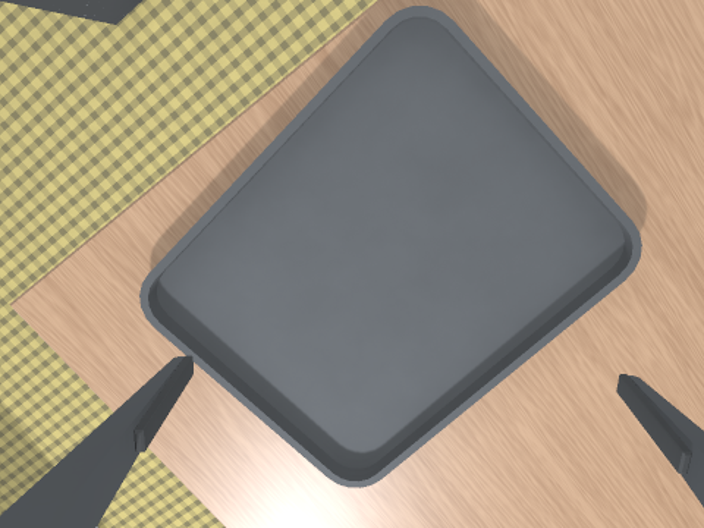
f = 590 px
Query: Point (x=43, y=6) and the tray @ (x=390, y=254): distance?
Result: 75.9cm
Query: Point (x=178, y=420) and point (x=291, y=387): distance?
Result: 10.5cm
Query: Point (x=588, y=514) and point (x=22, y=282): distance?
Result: 122.3cm
